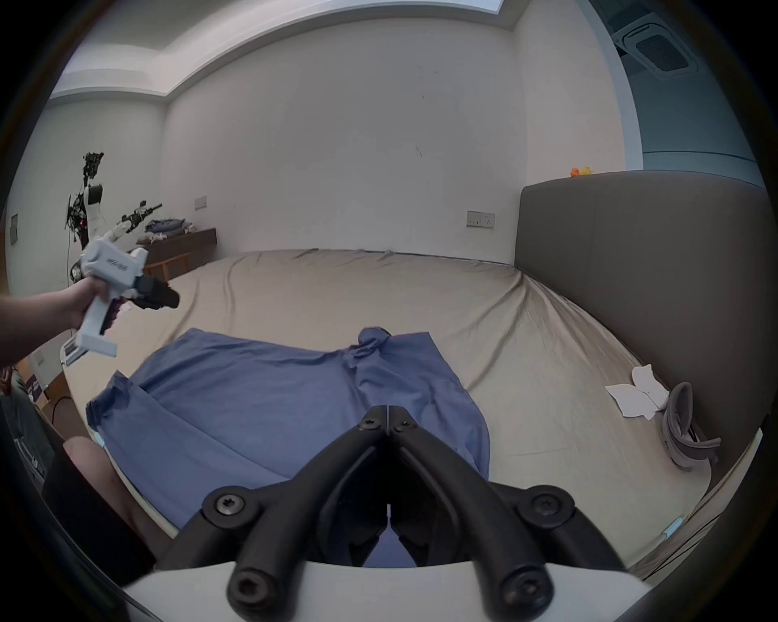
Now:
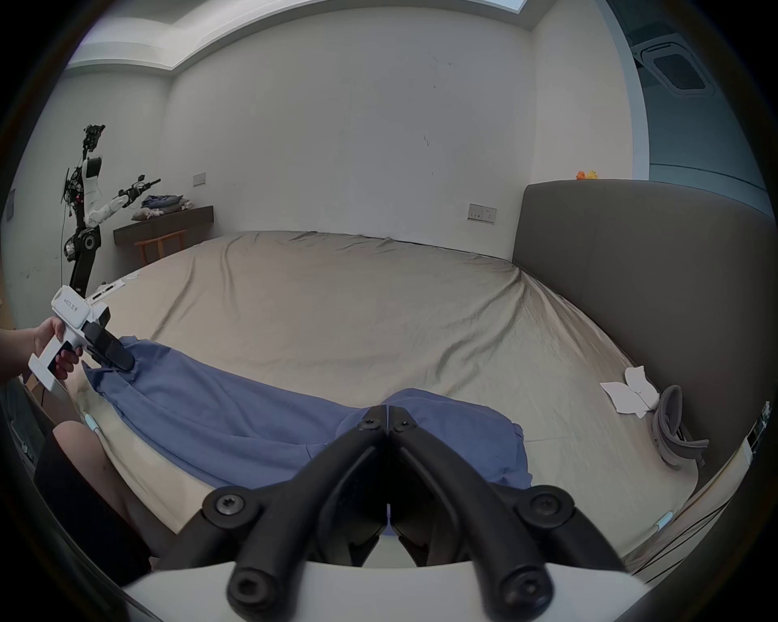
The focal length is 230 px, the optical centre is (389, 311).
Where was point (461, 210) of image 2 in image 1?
[459, 218]
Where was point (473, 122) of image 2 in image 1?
[465, 128]
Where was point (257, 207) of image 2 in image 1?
[258, 227]
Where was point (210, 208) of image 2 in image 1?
[213, 230]
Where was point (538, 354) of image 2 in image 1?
[539, 361]
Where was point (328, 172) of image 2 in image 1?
[325, 189]
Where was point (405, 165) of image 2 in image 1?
[400, 177]
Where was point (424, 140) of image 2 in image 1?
[417, 150]
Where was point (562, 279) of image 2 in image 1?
[564, 280]
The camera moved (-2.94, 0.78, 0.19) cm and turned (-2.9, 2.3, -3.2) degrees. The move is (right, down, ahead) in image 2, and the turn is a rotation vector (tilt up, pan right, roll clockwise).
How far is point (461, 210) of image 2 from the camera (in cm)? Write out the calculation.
In image 1: (459, 218)
Lens distortion: too large to triangulate
Estimated depth ≈ 128.0 cm
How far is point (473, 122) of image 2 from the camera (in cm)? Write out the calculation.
In image 1: (465, 128)
Lens distortion: too large to triangulate
Estimated depth ≈ 101.1 cm
